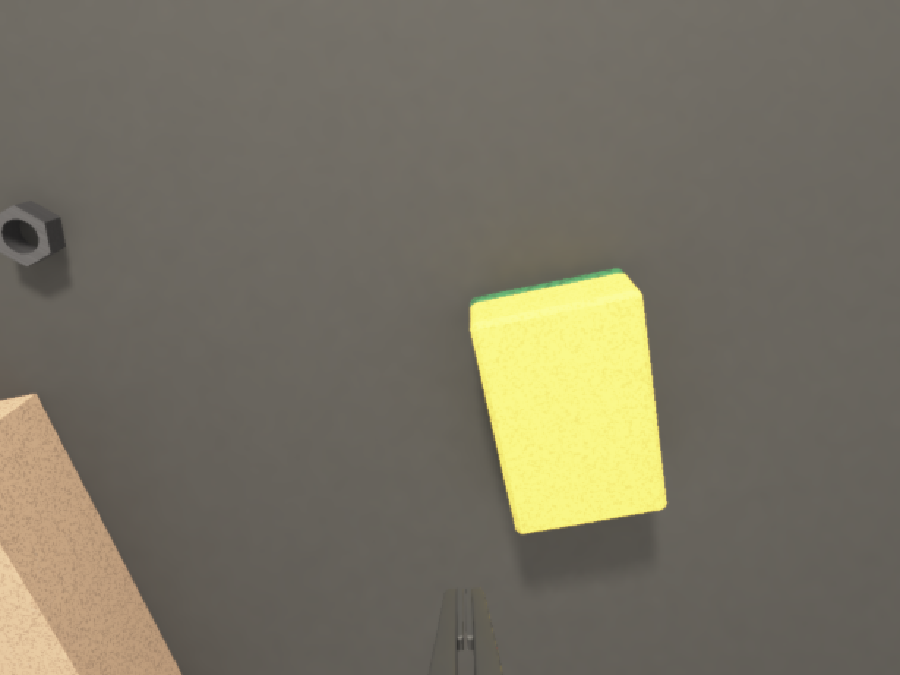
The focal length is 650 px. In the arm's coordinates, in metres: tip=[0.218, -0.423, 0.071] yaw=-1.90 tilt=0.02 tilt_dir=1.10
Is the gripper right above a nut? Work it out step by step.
Nut: at (16, 242)
Spot straight below the gripper: (465, 400)
Gap right in the image ≈ -0.163 m
Gap up in the image ≈ 0.070 m
Image right, in the arm's axes = (cos(yaw), sin(yaw)) = (cos(-1.90), sin(-1.90)) = (-0.323, -0.946)
Image up, in the arm's axes = (-sin(yaw), cos(yaw)) = (0.946, -0.323)
Move = gap right × image right + gap up × image up = -0.163 × (-0.323, -0.946) + 0.070 × (0.946, -0.323) = (0.119, 0.132) m
New position = tip + move = (0.218, -0.423) + (0.119, 0.132) = (0.337, -0.291) m
Length of the move = √(0.119² + 0.132²) = 0.178 m
Lined up (within 0.02 m)? 0.178 ≥ 0.02, so no
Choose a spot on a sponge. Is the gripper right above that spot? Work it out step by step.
Sponge: at (571, 398)
Spot straight below the gripper: (465, 400)
Gap right in the image ≈ 0.038 m
Gap up in the image ≈ 0.015 m
Image right, in the arm's axes = (cos(yaw), sin(yaw)) = (cos(-1.90), sin(-1.90)) = (-0.323, -0.946)
Image up, in the arm's axes = (-sin(yaw), cos(yaw)) = (0.946, -0.323)
Move = gap right × image right + gap up × image up = 0.038 × (-0.323, -0.946) + 0.015 × (0.946, -0.323) = (0.002, -0.041) m
New position = tip + move = (0.218, -0.423) + (0.002, -0.041) = (0.220, -0.464) m
Length of the move = √(0.002² + (-0.041)²) = 0.041 m
Lined up (within 0.02 m)? 0.041 ≥ 0.02, so no
